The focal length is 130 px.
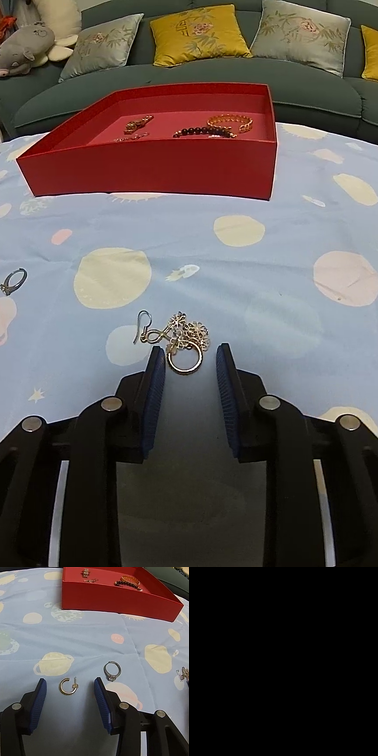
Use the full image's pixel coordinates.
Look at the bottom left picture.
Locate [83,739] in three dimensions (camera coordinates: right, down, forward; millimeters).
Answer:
(-7, 70, 100)

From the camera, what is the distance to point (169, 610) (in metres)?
0.205

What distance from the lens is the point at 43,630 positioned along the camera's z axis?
0.153 meters

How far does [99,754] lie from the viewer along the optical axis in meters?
0.095

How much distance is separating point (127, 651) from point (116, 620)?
0.059 m

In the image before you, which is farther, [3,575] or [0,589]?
[3,575]

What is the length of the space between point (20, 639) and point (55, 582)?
0.172m

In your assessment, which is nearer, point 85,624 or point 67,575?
point 85,624

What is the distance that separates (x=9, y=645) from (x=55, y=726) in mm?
107

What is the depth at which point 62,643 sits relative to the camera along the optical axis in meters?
0.149

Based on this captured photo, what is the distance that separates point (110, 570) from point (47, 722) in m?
0.415

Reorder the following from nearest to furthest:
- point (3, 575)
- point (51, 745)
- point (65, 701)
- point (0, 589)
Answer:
1. point (51, 745)
2. point (65, 701)
3. point (0, 589)
4. point (3, 575)

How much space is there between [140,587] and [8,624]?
12.98 inches

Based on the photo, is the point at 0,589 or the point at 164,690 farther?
the point at 0,589

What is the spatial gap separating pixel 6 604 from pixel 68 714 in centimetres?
20.3

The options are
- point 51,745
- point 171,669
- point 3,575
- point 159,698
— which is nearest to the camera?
point 51,745

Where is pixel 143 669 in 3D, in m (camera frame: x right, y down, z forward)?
(0.062, 0.011, 0.154)

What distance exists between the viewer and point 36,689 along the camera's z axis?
93 mm

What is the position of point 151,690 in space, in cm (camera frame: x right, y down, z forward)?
(6.9, 3.5, 14.1)

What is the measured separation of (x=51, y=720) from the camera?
0.102 metres

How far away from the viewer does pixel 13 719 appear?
58 mm

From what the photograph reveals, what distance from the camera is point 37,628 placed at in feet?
0.501

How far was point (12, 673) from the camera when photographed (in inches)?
4.51
